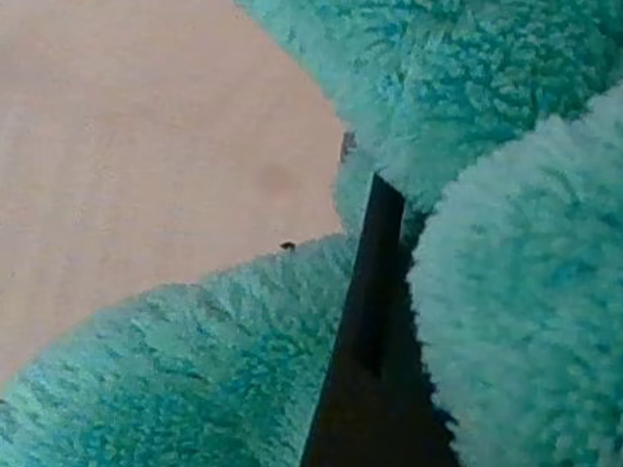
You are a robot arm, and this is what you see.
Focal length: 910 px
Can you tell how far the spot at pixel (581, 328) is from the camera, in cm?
6.9 cm
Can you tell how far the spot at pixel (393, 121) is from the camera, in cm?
9.7 cm
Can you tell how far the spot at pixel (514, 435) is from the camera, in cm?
7.0 cm
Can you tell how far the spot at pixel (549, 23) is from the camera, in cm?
9.4 cm
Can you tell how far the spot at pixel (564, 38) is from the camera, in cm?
9.4 cm
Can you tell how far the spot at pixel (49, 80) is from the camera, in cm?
29.2 cm
